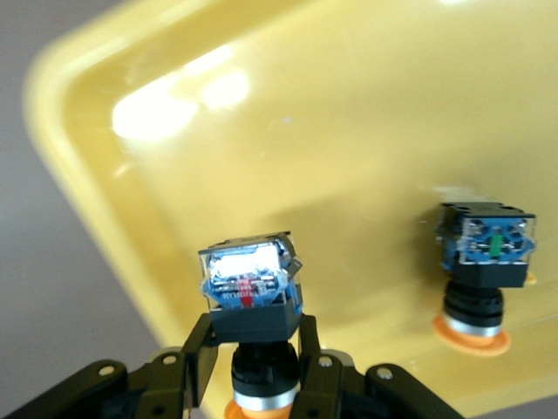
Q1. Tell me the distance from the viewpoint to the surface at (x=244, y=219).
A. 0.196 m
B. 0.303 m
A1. A.

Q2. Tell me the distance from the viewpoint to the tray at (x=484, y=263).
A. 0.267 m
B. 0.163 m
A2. B.

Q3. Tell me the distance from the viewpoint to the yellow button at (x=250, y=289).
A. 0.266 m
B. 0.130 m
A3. B.

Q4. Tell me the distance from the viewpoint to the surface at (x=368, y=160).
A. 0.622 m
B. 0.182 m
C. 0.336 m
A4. B.

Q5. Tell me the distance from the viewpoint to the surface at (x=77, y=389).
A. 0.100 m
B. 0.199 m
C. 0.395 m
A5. A.

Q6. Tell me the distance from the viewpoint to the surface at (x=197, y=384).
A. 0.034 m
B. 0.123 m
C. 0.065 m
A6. B.

